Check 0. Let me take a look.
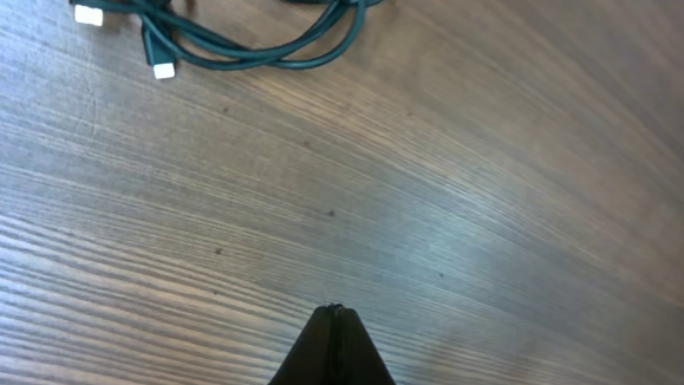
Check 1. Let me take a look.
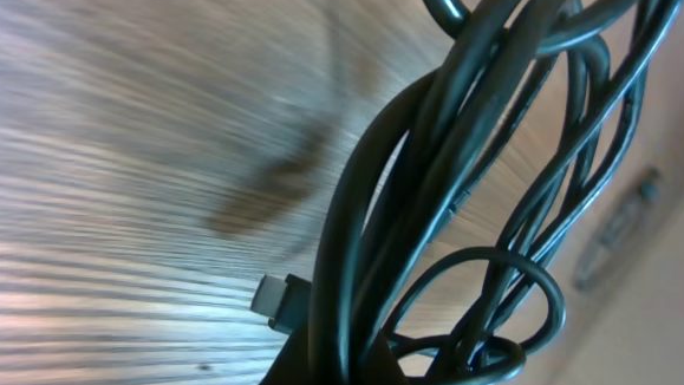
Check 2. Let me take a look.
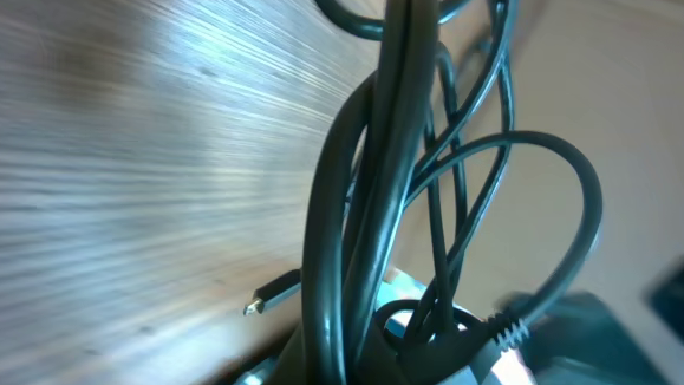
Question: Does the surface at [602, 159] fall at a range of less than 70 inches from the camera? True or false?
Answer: true

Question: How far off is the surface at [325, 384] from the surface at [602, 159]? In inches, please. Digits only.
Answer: 36.5

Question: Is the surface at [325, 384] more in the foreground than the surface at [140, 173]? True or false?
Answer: true

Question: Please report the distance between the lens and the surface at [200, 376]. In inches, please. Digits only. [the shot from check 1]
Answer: 6.7

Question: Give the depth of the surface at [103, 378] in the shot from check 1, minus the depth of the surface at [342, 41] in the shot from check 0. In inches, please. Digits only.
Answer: -4.1

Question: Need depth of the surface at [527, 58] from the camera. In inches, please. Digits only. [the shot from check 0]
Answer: 12.7

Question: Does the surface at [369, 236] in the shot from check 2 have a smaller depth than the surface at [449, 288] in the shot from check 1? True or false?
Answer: true

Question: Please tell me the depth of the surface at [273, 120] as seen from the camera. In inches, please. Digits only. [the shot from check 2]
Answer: 9.0

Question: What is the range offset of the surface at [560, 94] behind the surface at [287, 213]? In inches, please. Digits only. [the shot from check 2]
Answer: 20.6

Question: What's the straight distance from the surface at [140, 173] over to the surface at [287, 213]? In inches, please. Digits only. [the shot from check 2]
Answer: 5.9

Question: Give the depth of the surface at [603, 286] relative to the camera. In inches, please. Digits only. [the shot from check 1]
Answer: 25.7

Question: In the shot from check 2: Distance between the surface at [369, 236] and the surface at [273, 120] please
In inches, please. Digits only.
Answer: 6.9

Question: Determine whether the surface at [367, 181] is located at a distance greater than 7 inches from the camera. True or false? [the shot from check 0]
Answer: true

